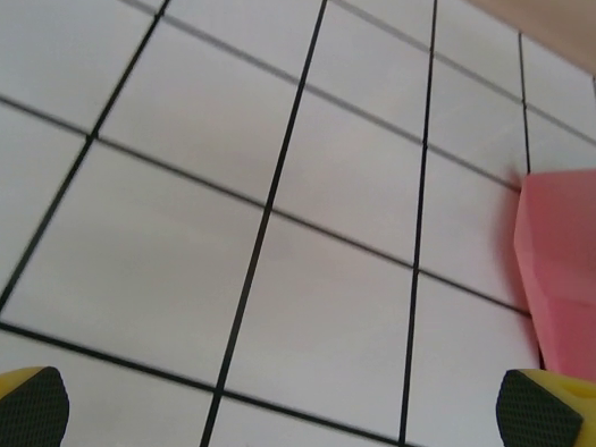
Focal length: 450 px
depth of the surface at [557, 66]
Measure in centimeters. 45.9 centimeters
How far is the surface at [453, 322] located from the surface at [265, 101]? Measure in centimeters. 17.8 centimeters
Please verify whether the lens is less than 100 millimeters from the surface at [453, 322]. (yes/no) no
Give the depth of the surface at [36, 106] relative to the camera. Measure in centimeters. 21.9 centimeters
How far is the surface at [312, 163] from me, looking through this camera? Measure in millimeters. 278 millimeters
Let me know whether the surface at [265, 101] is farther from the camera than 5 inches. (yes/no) yes
